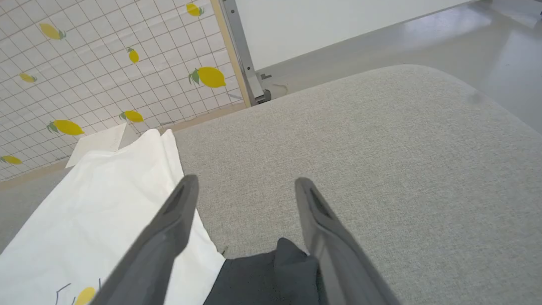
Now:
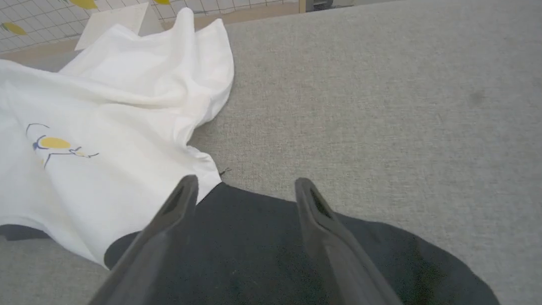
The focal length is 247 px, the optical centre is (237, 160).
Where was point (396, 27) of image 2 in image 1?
[280, 114]
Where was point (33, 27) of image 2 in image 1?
[28, 156]
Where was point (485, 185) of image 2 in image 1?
[340, 201]
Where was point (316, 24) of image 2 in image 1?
[231, 121]
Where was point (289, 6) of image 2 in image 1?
[237, 106]
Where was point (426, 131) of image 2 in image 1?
[300, 175]
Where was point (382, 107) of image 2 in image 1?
[271, 166]
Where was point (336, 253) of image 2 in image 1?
on the gripper
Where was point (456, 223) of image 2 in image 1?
hidden
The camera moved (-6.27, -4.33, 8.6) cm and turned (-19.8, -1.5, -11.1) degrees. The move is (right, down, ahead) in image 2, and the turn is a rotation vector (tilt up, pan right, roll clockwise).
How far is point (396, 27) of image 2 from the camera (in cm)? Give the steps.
Same point in image 1: (280, 114)
Lens distortion: small
With the camera's turn undone = (280, 114) rotated by (19.8, 1.5, 11.1) degrees = (311, 27)
Shift in x = 311 - 396 = -85 px
Pixels from centre = 311 - 237 = 74 px
Depth = (focal length * move right - pixels from centre * move ahead) / shift = (247 * (-6.27) - 74 * 8.6) / (-85) = (-1548.69 - 636.4) / (-85) = -2185.09 / (-85) = 25.7 cm
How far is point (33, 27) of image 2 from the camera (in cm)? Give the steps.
Same point in image 1: (28, 156)
Lens distortion: too large to triangulate
Depth by eye ≈ 87.2 cm
